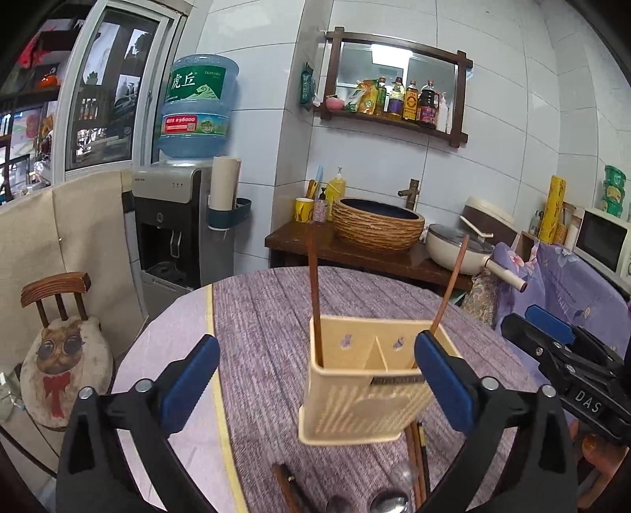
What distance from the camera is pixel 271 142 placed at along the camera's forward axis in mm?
794

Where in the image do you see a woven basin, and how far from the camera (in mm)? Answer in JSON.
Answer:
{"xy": [378, 225], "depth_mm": 795}

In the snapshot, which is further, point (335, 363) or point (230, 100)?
point (230, 100)

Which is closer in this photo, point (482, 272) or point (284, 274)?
point (284, 274)

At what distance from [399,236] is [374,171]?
0.477m

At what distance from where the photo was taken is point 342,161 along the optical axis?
1.135 meters

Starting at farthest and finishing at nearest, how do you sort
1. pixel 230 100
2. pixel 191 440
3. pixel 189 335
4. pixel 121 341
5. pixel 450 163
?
1. pixel 450 163
2. pixel 121 341
3. pixel 230 100
4. pixel 189 335
5. pixel 191 440

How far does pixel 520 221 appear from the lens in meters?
0.998

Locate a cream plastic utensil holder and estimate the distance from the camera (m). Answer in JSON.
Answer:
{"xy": [364, 399], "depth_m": 0.185}

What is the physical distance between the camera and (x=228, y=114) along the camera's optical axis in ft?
2.333

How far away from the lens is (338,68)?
927 mm

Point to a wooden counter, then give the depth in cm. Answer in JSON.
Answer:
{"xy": [355, 252], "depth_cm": 84.6}

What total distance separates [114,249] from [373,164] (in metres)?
1.206

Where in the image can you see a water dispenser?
(177, 220)

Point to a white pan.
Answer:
(457,246)

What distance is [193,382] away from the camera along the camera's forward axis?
79 millimetres

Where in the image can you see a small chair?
[59, 336]

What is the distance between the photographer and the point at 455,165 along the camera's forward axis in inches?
39.57

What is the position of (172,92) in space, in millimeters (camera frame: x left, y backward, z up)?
(476, -538, 570)

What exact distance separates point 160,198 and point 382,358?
0.778m

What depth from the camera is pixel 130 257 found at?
0.752 metres

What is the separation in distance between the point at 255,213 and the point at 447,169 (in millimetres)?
947

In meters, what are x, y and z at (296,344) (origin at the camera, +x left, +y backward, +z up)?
(0.033, -0.395, -0.134)
